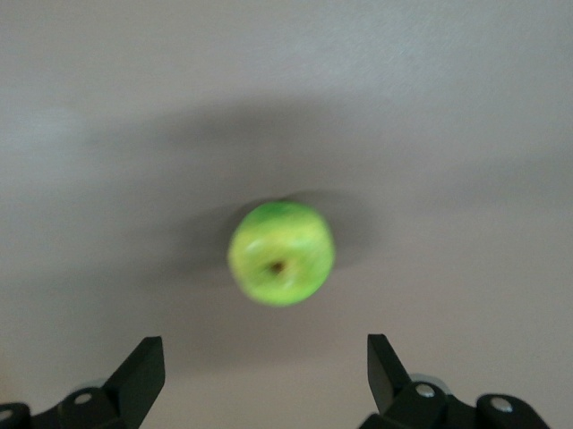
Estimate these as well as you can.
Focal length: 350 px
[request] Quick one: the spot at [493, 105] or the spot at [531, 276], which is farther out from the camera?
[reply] the spot at [531, 276]
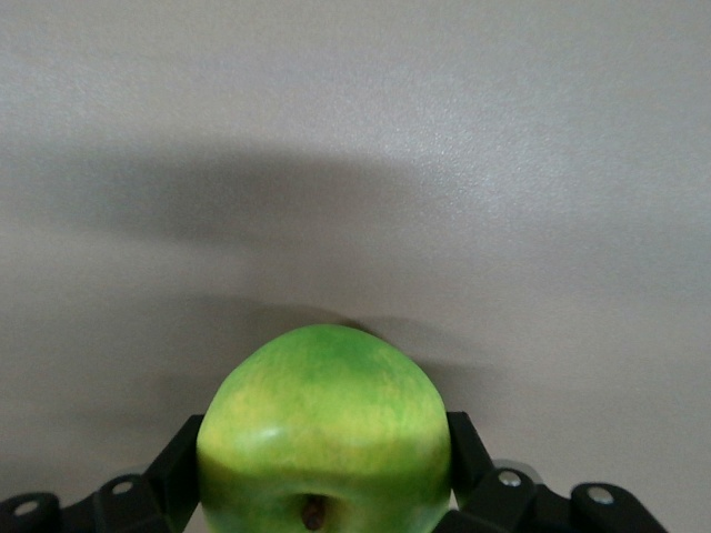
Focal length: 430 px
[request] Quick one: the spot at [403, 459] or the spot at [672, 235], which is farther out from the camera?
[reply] the spot at [672, 235]
